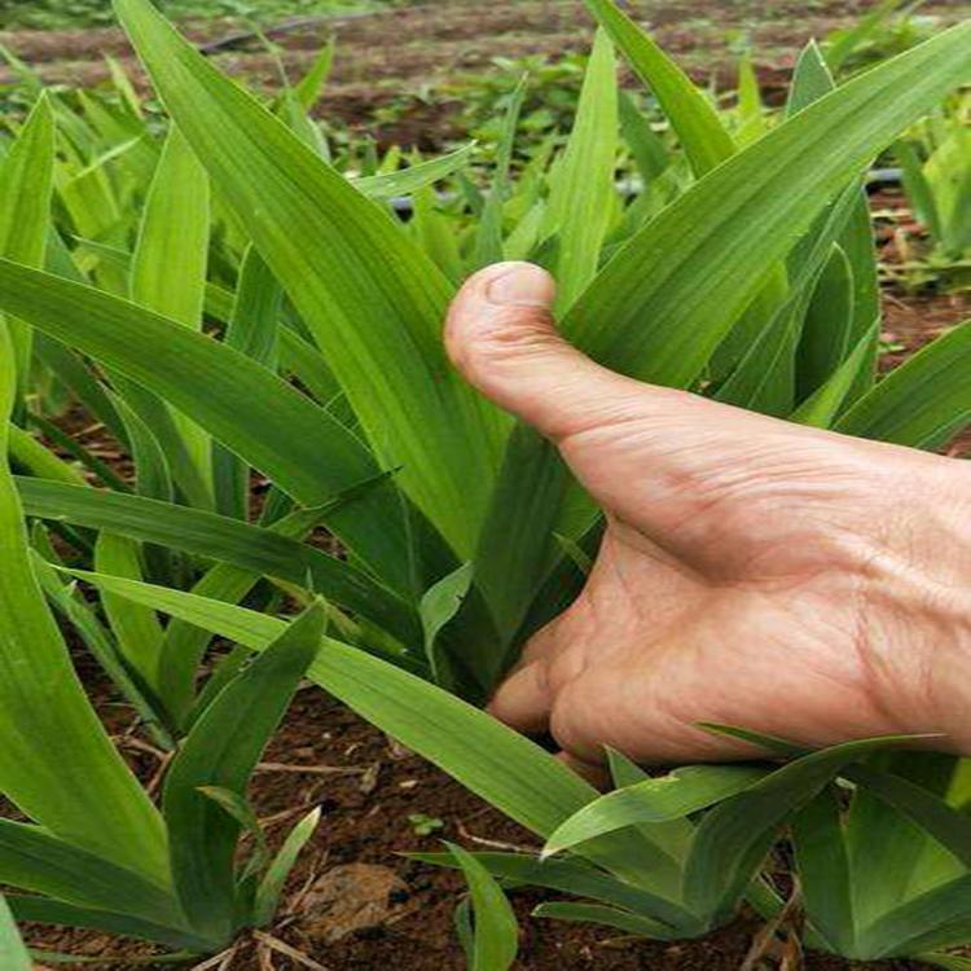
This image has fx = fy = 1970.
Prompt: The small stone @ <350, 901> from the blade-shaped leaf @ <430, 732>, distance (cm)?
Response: 13.4 cm

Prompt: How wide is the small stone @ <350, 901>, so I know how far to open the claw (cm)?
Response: 2.6 cm

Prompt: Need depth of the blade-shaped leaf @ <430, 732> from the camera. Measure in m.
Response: 0.645 m

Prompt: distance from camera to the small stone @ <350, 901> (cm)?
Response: 74.8 cm

